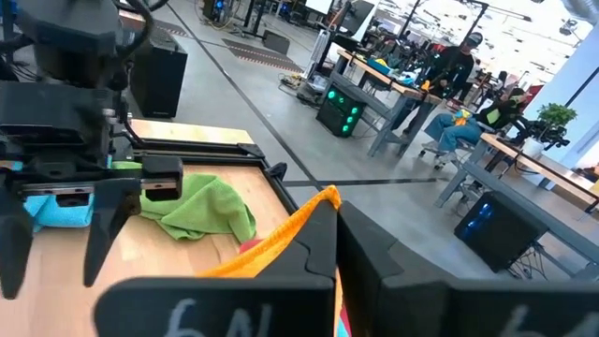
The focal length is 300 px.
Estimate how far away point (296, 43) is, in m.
5.95
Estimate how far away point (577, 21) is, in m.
4.28
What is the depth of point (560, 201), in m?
2.77
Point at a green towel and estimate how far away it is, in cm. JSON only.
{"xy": [211, 211], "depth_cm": 54.0}
